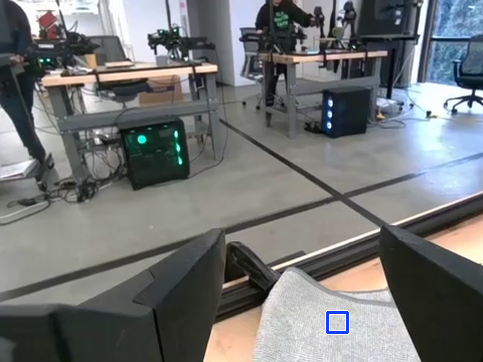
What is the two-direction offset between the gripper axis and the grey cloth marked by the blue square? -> right by 47 mm and down by 155 mm
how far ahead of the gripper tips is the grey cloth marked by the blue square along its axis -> ~129 mm
